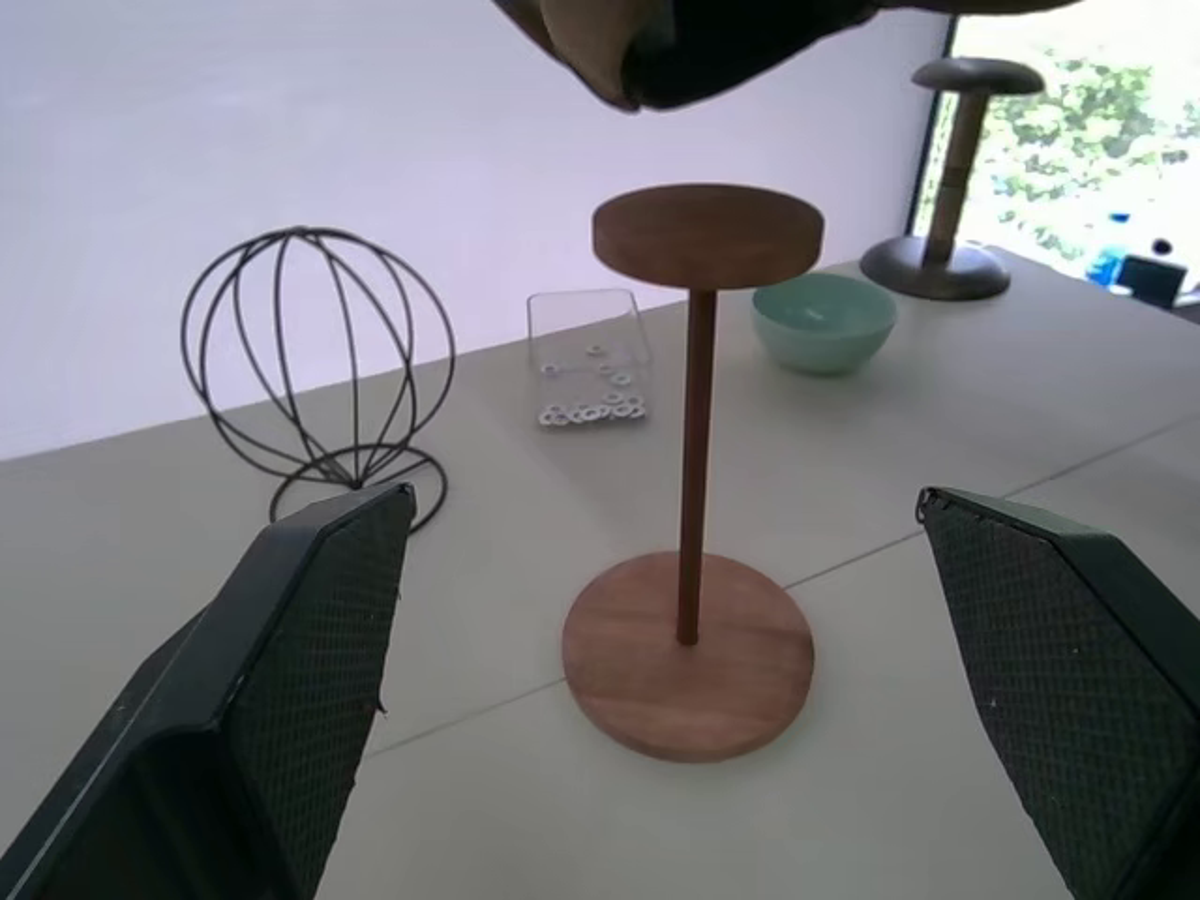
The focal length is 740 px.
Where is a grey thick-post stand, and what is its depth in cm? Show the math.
Pixel: (960, 190)
Edge pixels: (930, 298), (972, 58)
Apparent span = sqrt((972 - 930)^2 + (298 - 58)^2) = 244 px
Physical span: about 22.8 cm
Depth = focal length * physical span / apparent span = 740 * 22.8 / 244 = 69.1 cm
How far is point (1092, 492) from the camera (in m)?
0.512
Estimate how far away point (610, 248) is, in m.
0.257
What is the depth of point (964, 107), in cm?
69.9
